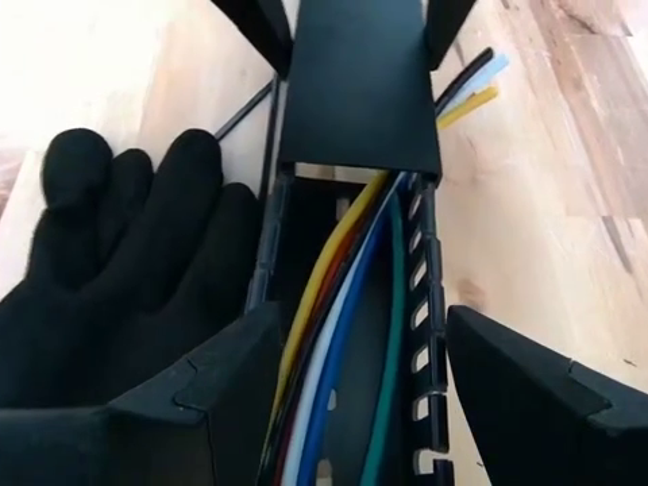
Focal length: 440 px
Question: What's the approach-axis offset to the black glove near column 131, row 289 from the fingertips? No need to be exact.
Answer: 3 cm

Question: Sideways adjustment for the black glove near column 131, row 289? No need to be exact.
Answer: left: 7 cm

